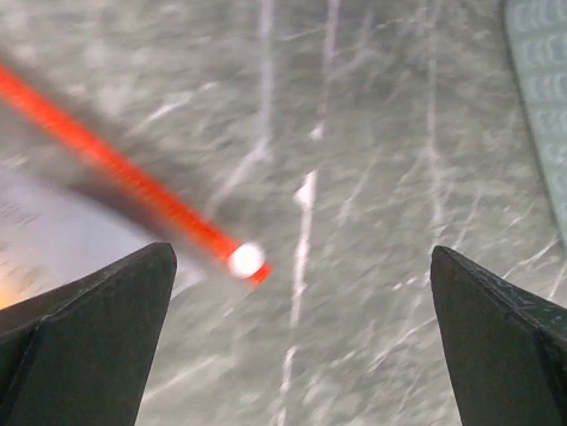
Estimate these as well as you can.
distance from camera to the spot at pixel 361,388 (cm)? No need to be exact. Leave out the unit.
32
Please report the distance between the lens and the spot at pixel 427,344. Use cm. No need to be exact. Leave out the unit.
33
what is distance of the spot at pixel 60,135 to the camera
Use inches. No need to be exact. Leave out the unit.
10
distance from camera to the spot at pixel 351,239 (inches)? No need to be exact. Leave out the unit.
12
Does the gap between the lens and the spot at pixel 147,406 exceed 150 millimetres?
Yes
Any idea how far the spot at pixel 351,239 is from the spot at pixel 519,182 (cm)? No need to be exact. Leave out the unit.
13
